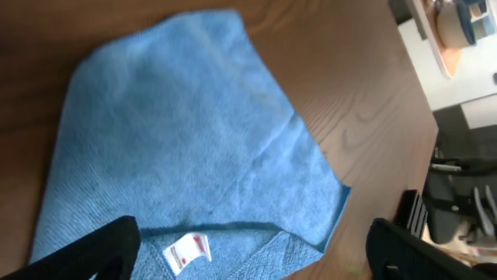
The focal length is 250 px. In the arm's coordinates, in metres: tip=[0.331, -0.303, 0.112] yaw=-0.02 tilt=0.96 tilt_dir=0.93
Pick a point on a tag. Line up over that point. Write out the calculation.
Tag: pixel (189, 248)
Spot straight below the gripper: (144, 220)
Gap right in the image ~ 0.032 m
Gap up in the image ~ -0.020 m
Image right, in the arm's axes = (cos(yaw), sin(yaw)) = (cos(-0.02), sin(-0.02)) = (1.000, -0.020)
Image up, in the arm's axes = (-sin(yaw), cos(yaw)) = (0.020, 1.000)
Move = gap right * image right + gap up * image up = 0.032 * (1.000, -0.020) + (-0.020) * (0.020, 1.000) = (0.032, -0.021) m
Goal = tip + move = (0.331, -0.303) + (0.032, -0.021) = (0.363, -0.324) m
Length of the move = sqrt(0.032**2 + (-0.021)**2) = 0.038 m
Lined up already (within 0.02 m)? 0.038 >= 0.02, so no
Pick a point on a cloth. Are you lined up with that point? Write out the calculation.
Cloth: pixel (187, 152)
Spot straight below the gripper: (144, 220)
Gap right in the image ~ 0.030 m
Gap up in the image ~ 0.055 m
Image right, in the arm's axes = (cos(yaw), sin(yaw)) = (cos(-0.02), sin(-0.02)) = (1.000, -0.020)
Image up, in the arm's axes = (-sin(yaw), cos(yaw)) = (0.020, 1.000)
Move = gap right * image right + gap up * image up = 0.030 * (1.000, -0.020) + 0.055 * (0.020, 1.000) = (0.031, 0.054) m
Goal = tip + move = (0.331, -0.303) + (0.031, 0.054) = (0.362, -0.249) m
Length of the move = sqrt(0.031**2 + 0.054**2) = 0.062 m
Lined up (within 0.02 m)? 0.062 >= 0.02, so no
